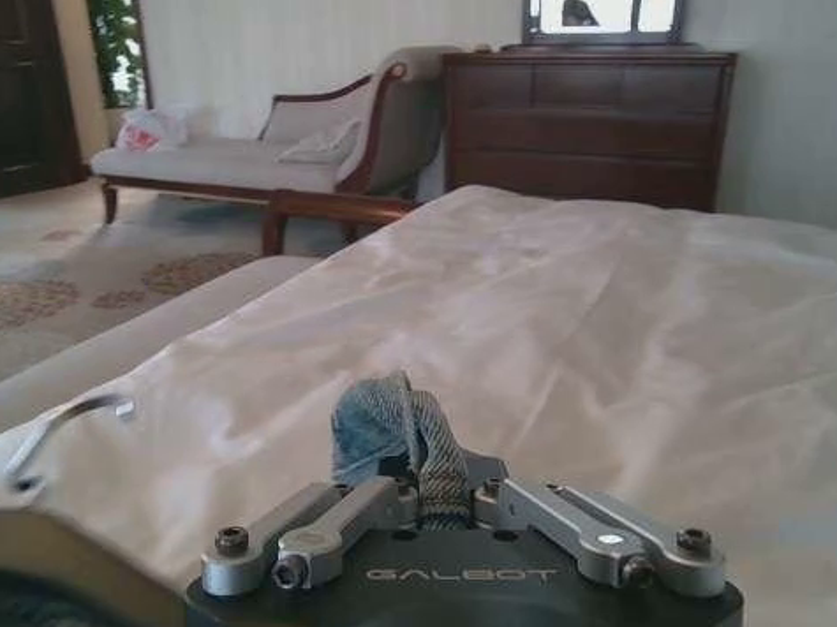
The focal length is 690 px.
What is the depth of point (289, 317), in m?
0.903
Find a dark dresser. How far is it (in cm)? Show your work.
Position in the image: (555, 122)
Opposite edges: (447, 106), (725, 131)
Span in the image = sqrt((725 - 447)^2 + (131 - 106)^2) = 279 px
Real span: about 113.3 cm
Depth = focal length * real span / span in the image = 690 * 113.3 / 279 = 280.2 cm
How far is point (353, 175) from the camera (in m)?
3.056
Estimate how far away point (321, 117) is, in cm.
367.4
